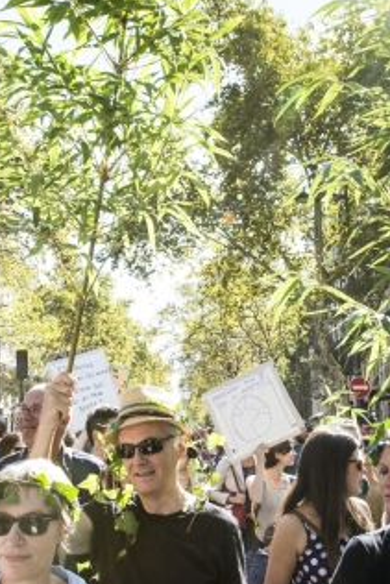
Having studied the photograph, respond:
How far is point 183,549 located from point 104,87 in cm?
168

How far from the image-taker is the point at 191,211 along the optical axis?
27394 millimetres

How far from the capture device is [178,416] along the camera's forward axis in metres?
3.89

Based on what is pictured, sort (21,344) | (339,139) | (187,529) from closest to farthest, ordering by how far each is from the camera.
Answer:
(187,529) → (339,139) → (21,344)

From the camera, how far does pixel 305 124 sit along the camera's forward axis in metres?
26.2

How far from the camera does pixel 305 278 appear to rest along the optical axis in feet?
12.5

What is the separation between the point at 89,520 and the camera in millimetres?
3762

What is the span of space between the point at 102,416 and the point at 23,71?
198 inches

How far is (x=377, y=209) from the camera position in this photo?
12.9 ft

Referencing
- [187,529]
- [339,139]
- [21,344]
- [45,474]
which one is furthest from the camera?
[21,344]

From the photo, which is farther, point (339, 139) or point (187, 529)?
point (339, 139)

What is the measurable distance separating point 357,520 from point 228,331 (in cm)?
4775

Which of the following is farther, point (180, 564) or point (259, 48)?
point (259, 48)

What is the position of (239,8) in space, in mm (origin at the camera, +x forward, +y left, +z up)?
(26313, -1160, 7440)

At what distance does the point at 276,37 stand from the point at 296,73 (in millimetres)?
1190

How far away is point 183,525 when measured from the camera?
3691 mm

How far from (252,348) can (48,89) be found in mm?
53133

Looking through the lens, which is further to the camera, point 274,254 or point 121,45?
point 274,254

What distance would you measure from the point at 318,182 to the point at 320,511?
5.50 feet

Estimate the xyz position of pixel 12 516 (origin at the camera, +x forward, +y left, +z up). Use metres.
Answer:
(2.99, 0.55, -0.67)

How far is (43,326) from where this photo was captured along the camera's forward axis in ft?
139

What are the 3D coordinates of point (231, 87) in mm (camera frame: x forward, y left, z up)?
(27315, -1004, 5563)

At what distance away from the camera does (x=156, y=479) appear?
12.2 feet
